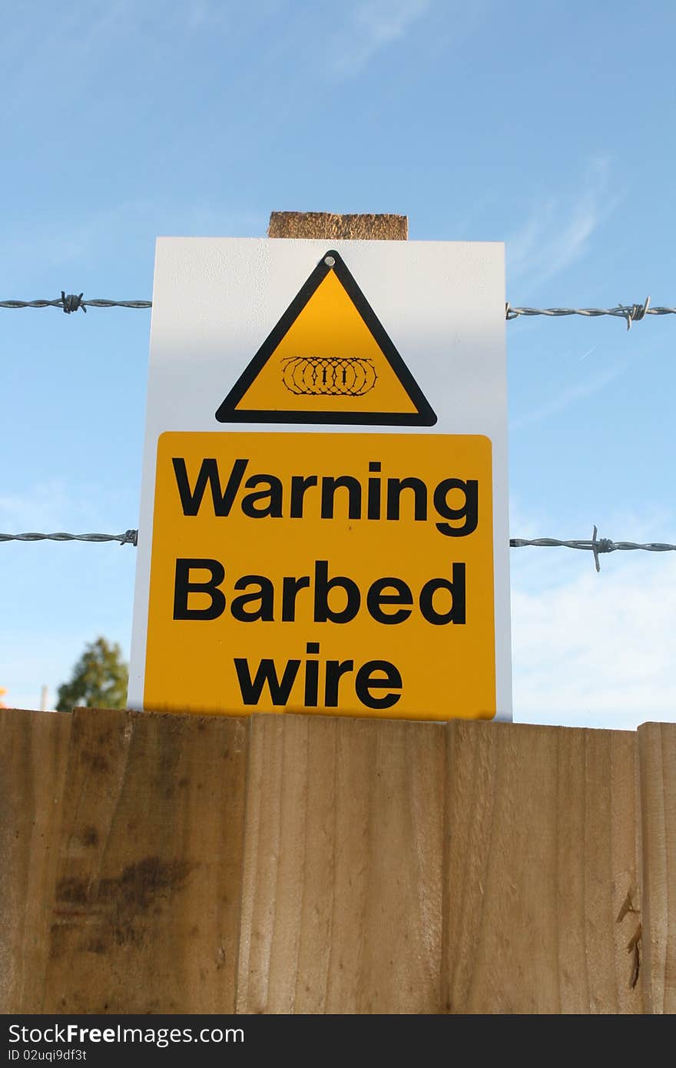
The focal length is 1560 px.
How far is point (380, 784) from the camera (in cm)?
76.6
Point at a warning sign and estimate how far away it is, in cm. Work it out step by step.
Pixel: (325, 481)
Edge pixels: (320, 711), (338, 241)
Size in the image = sqrt((338 - 320)^2 + (711 - 241)^2) = 470 px
Physical size ≈ 27.5 cm
Distance from the camera = focal length * physical size / size in the image = 1560 * 27.5 / 470 = 91.3 cm
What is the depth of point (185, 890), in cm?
76.2
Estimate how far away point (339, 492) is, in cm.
91.1
